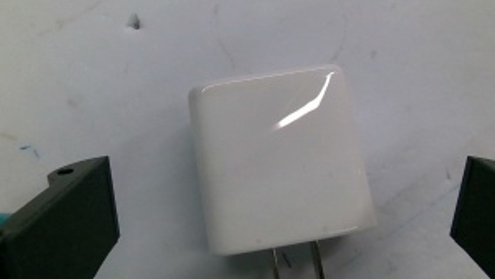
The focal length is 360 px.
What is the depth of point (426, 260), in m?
0.120
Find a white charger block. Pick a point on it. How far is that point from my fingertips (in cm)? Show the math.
Where the fingertips would meet: pixel (282, 189), depth ≈ 11.4 cm
White charger block: pixel (279, 161), depth ≈ 9.4 cm
Forward = object depth - fingertip depth = 9.4 - 11.4 = -2.0 cm
Right of the fingertips ≈ -0.3 cm
Down from the fingertips ≈ -0.9 cm
Total distance = sqrt(forward^2 + right^2 + down^2) = sqrt((-2.0)^2 + (-0.3)^2 + (-0.9)^2) = 2.2 cm
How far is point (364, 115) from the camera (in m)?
0.128
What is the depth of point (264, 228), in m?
0.092
